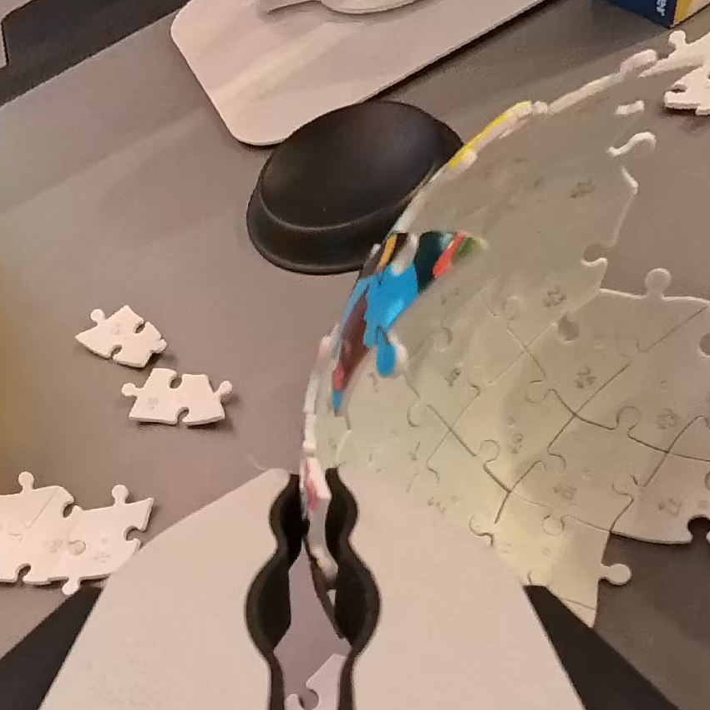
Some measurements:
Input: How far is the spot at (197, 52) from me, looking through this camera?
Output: 15.9 in
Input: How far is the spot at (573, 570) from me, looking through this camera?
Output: 6.8 in
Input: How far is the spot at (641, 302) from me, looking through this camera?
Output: 7.2 in
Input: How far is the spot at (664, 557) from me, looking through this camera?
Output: 6.7 in
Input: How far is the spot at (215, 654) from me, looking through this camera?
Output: 3.0 in
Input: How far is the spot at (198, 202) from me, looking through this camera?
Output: 12.9 in
